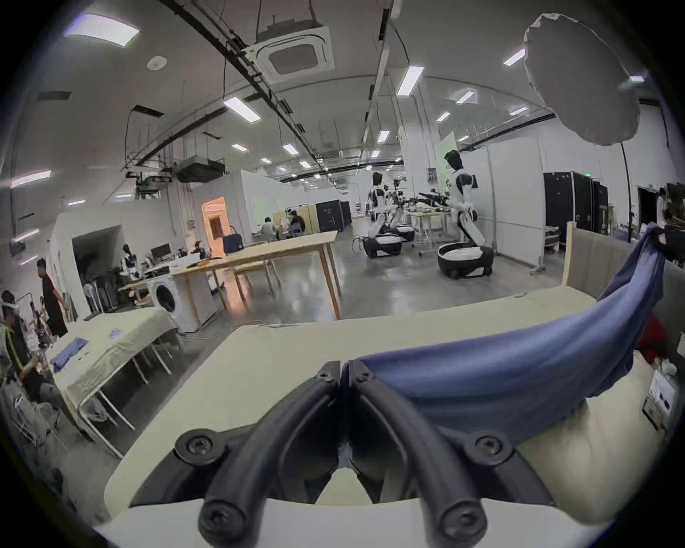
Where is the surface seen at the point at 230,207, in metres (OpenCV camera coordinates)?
(-3.760, -2.276, 5.918)

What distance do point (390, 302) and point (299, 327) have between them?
1293 millimetres

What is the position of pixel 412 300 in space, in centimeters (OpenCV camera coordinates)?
(71.2, 25.8, 197.1)

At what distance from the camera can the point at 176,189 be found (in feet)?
16.392

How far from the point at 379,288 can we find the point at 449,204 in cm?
126.7

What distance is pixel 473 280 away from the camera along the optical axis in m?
2.064

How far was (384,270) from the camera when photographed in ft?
9.806

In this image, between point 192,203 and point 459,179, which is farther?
point 192,203

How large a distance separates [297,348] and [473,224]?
235.3 cm

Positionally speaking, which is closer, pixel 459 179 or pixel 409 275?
pixel 459 179

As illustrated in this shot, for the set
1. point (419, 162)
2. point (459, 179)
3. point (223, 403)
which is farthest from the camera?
point (419, 162)

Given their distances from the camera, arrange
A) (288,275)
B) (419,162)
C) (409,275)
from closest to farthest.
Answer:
(409,275)
(288,275)
(419,162)

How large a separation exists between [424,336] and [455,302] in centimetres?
128.2

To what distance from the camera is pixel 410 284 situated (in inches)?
91.65

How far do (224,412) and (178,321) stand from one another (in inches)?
81.54

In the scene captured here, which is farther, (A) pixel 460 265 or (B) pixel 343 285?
(B) pixel 343 285

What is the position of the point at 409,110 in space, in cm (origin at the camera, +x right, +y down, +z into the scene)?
(186.6, -461.6, 425.6)

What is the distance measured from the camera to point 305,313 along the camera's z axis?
209.9 centimetres

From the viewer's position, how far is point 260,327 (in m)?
0.978

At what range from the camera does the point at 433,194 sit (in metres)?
1.914

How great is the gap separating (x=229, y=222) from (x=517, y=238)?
24.804 ft

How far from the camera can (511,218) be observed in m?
2.203

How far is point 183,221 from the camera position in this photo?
5.426 metres
